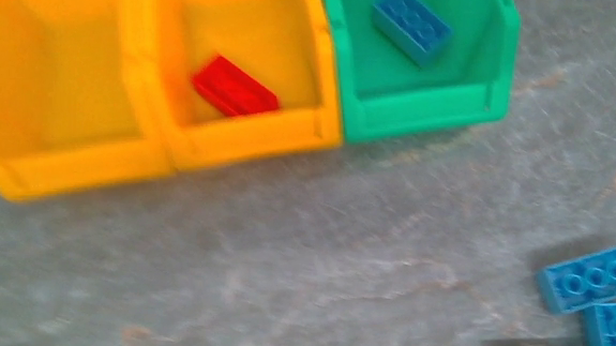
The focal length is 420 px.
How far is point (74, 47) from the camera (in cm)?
35.6
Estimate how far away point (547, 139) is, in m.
0.332
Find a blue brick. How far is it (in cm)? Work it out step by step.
Pixel: (574, 285)
Edges: (587, 256), (601, 302)
Size in the image = √((601 − 587)² + (302 − 256)²) = 48 px
Real size ≈ 3.2 cm
Distance = focal length × real size ÷ size in the image = 420 × 3.2 ÷ 48 = 28.0 cm
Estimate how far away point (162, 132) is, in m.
0.278
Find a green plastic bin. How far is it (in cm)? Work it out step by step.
Pixel: (391, 98)
Edges: (336, 58), (517, 32)
Size in the image = √((517 − 336)² + (58 − 32)²) = 183 px
Real size ≈ 12.1 cm
Distance = focal length × real size ÷ size in the image = 420 × 12.1 ÷ 183 = 27.8 cm
